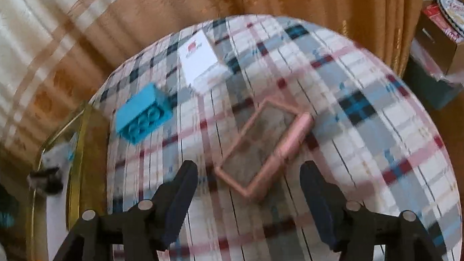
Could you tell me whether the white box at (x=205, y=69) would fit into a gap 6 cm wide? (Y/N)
Y
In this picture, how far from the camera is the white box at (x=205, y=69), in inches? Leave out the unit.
7.7
